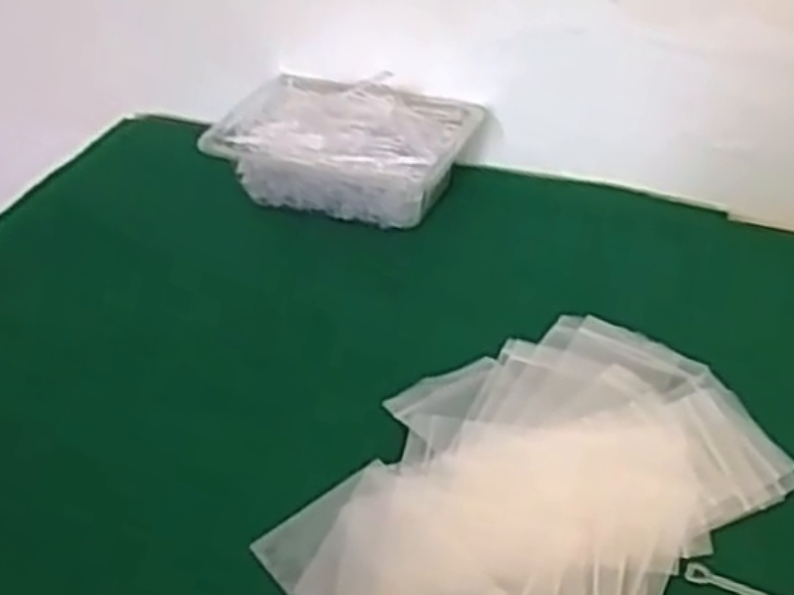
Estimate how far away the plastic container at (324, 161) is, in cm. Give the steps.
Endpoints: (206, 130), (451, 174)
Physical span ≈ 18.6 cm
Apparent span = √((451 - 206)² + (174 - 130)²) = 249 px
Focal length ≈ 1030 px
Depth = focal length × physical span / apparent span = 1030 × 18.6 / 249 = 76.9 cm
